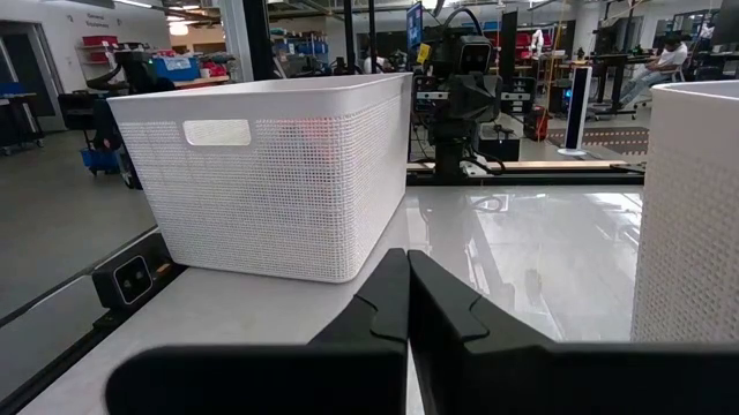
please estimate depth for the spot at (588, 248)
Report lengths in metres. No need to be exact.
0.45 m
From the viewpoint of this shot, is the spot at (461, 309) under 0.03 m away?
No
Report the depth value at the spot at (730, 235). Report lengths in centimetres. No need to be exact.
15 cm
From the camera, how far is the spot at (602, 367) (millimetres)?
34 mm
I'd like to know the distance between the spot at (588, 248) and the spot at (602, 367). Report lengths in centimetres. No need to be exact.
48 cm
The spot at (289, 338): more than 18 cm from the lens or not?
Yes
